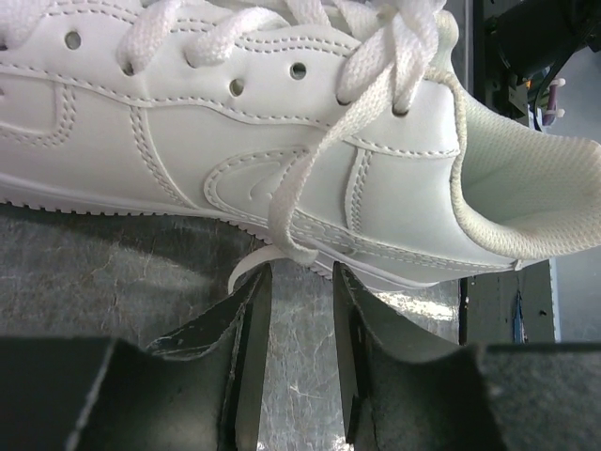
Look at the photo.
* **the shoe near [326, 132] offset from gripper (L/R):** Right 0.007 m.
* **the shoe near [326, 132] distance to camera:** 0.092 m.
